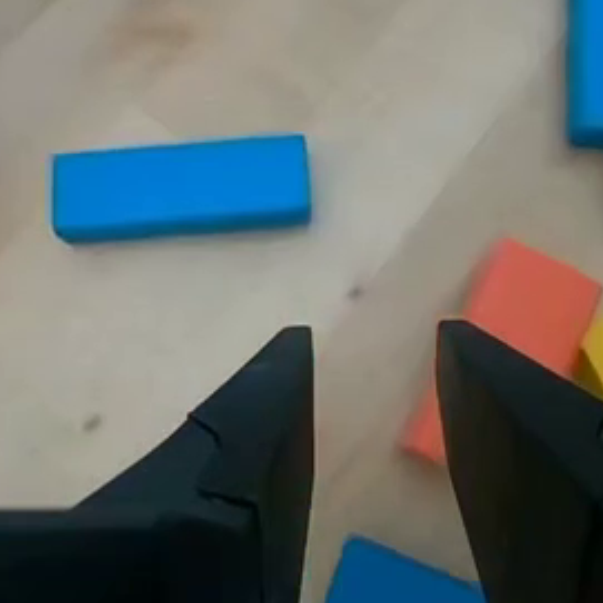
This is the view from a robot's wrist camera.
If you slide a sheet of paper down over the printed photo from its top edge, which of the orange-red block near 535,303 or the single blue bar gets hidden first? the single blue bar
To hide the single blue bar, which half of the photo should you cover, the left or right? left
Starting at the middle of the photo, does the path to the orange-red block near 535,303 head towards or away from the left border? away from
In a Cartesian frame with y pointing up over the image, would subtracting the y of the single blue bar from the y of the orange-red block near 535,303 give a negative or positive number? negative
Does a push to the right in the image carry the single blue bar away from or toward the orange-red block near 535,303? toward
